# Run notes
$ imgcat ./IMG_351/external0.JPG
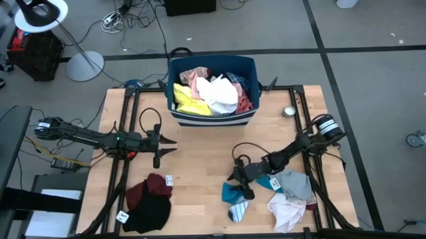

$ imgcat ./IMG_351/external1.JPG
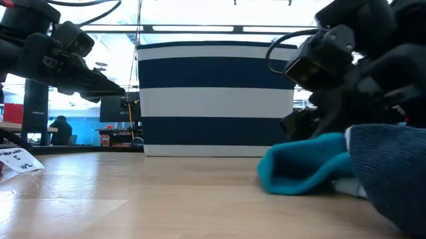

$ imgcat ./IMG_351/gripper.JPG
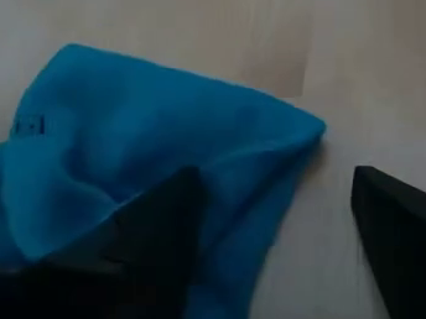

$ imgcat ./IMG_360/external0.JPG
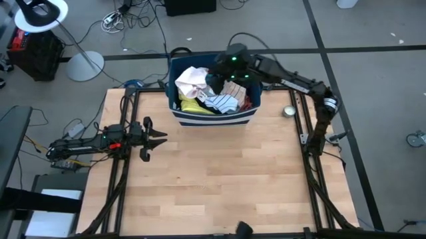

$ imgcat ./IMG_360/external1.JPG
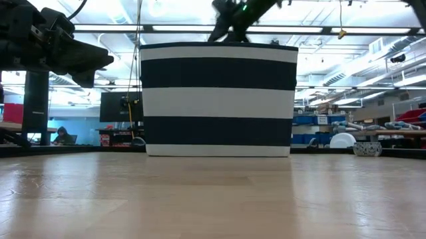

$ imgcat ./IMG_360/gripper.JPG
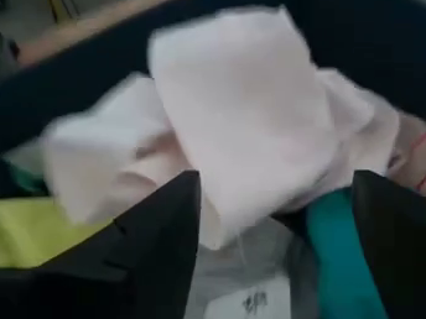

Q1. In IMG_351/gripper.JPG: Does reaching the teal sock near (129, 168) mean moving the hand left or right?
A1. left

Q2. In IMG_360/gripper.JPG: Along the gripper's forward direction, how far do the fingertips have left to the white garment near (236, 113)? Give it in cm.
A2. 7.6 cm

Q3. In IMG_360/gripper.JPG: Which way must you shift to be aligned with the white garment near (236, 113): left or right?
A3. left

